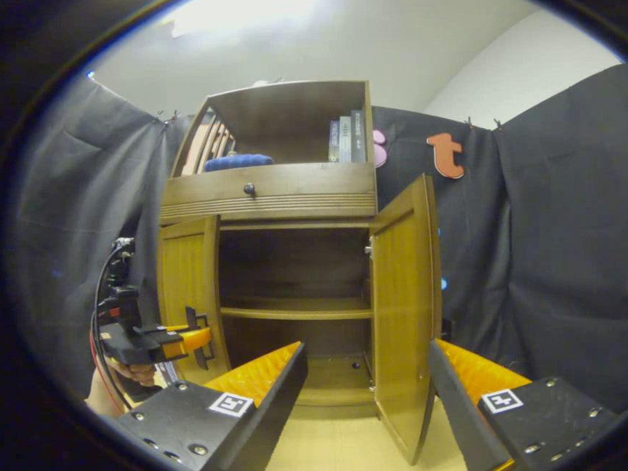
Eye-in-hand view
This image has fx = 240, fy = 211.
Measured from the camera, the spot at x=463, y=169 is 98 centimetres away.
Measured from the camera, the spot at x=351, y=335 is 86 centimetres away.
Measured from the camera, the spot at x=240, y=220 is 53 centimetres away.
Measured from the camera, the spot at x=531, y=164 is 72 centimetres away.
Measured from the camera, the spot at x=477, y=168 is 96 centimetres away.
